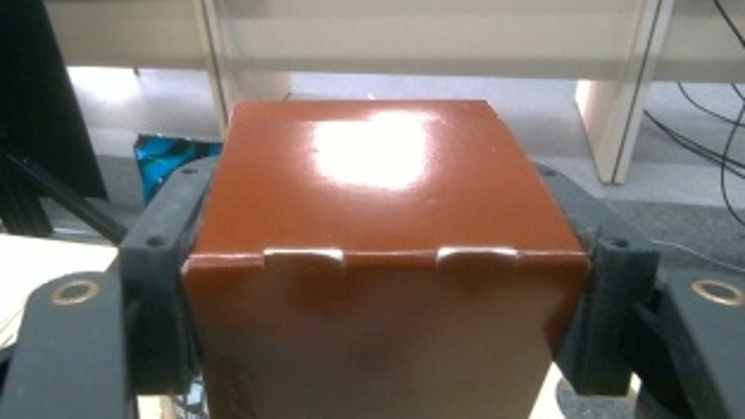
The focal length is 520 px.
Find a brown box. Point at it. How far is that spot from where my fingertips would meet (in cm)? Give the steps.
Where the fingertips would meet: at (354, 188), depth ≈ 11.2 cm
Brown box: at (386, 267), depth ≈ 7.0 cm
Forward = object depth − fingertip depth = 7.0 − 11.2 = -4.2 cm
Right of the fingertips ≈ 0.1 cm
Down from the fingertips ≈ 0.8 cm
Total distance = √(forward² + right² + down²) = √((-4.2)² + 0.1² + 0.8²) = 4.3 cm
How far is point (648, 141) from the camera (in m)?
1.681
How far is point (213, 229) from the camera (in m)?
0.074
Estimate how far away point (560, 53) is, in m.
1.359
